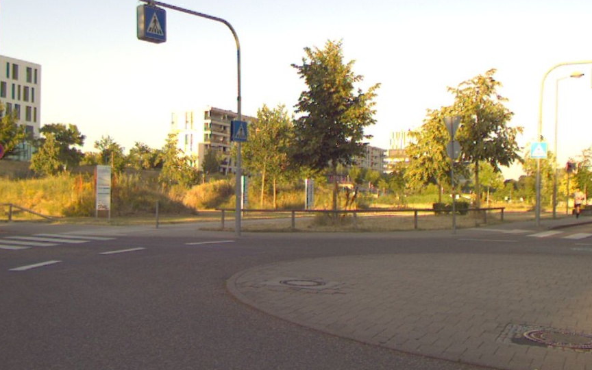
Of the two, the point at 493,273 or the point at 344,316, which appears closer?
the point at 344,316

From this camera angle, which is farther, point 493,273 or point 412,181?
point 412,181

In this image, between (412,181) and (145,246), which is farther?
(412,181)

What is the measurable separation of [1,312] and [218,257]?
20.0 ft

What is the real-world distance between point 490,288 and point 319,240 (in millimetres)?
8392

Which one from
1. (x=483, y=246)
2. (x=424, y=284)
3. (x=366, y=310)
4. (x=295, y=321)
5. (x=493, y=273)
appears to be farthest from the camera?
(x=483, y=246)

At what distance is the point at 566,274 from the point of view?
12195 mm

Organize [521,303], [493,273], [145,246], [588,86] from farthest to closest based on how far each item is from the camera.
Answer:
[588,86] → [145,246] → [493,273] → [521,303]

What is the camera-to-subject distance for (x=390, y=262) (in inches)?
545

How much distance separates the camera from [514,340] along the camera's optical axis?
6.97m

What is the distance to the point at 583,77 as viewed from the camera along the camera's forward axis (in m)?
27.3

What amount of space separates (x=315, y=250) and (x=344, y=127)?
34.4ft

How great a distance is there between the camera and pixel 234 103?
20058 millimetres

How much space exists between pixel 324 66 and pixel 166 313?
61.2ft

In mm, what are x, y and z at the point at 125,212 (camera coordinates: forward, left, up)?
(30865, 8035, -1202)

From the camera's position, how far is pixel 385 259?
46.7 ft

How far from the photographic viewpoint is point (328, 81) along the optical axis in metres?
25.3

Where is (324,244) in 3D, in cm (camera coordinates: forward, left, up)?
(1745, -68, -147)

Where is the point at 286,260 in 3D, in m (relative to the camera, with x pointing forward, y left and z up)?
(13.48, 0.22, -1.44)

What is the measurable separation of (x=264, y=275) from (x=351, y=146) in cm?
1454

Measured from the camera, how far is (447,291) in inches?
395

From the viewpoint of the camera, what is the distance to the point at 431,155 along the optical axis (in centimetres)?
4261

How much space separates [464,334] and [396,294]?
8.12ft
